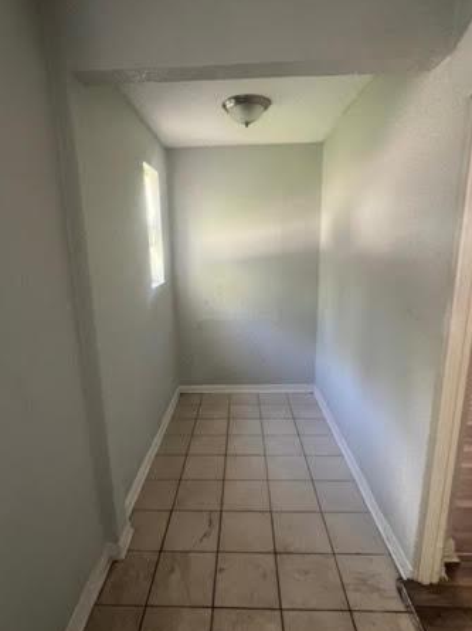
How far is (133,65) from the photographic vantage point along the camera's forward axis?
1253mm

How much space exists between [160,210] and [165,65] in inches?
67.7

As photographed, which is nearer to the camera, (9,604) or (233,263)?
(9,604)

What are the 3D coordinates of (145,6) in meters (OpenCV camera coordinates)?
(-0.30, -1.02, 1.23)

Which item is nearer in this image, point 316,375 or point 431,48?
point 431,48

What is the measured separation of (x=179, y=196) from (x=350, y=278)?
1.71m

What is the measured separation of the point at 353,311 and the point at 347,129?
3.82 ft

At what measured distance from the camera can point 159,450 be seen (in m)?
2.51

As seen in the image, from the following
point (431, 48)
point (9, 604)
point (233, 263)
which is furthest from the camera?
point (233, 263)

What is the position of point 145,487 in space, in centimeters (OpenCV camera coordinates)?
(-56, 105, 211)

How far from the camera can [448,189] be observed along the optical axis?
1.26 metres

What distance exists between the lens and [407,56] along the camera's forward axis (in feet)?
4.11

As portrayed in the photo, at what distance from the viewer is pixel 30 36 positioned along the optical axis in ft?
3.84

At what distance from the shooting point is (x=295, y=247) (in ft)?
10.6

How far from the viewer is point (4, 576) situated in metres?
0.92

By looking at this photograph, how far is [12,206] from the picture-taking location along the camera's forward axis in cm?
103

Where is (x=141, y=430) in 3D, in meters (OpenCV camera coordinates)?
(-0.60, 0.72, 2.18)

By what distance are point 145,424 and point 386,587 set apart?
5.03 ft

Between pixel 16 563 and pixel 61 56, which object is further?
pixel 61 56

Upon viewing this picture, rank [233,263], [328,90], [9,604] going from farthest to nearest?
[233,263] → [328,90] → [9,604]

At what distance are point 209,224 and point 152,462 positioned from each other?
2.02 metres

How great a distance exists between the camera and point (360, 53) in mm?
1240

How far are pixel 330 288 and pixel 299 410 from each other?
109 cm
